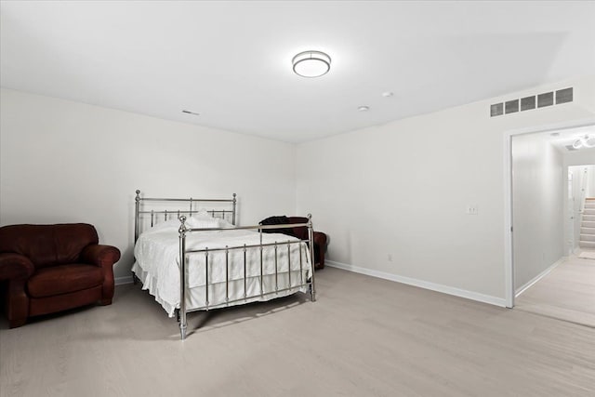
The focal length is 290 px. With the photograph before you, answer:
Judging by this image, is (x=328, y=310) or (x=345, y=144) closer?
(x=328, y=310)

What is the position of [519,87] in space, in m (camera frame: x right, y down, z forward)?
(2.65, -1.32, 3.47)

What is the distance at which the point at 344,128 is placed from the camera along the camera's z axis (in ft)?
17.9

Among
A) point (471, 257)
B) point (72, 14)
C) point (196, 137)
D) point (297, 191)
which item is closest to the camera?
point (72, 14)

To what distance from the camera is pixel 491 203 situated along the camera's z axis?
379 cm

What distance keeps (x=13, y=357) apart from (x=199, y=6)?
315 cm

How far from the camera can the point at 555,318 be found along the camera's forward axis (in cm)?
327

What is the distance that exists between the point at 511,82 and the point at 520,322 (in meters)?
2.68

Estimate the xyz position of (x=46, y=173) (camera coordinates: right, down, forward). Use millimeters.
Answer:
(-3448, -344, 3975)

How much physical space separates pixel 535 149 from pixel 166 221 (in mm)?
6290

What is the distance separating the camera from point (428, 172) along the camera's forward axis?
14.6 feet

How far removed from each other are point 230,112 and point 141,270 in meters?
2.65

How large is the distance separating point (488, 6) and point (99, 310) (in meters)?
4.77

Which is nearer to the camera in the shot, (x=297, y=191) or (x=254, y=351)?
(x=254, y=351)

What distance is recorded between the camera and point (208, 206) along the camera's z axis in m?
5.46

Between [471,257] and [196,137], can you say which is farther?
[196,137]

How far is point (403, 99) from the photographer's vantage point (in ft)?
12.7

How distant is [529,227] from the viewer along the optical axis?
4.65m

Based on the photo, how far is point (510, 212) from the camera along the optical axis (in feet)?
11.9

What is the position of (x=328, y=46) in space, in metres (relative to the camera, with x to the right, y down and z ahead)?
(0.28, -1.37, 2.60)

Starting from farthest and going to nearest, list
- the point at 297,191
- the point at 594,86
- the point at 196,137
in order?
1. the point at 297,191
2. the point at 196,137
3. the point at 594,86

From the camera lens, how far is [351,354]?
8.09ft

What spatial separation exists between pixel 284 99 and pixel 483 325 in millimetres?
3554
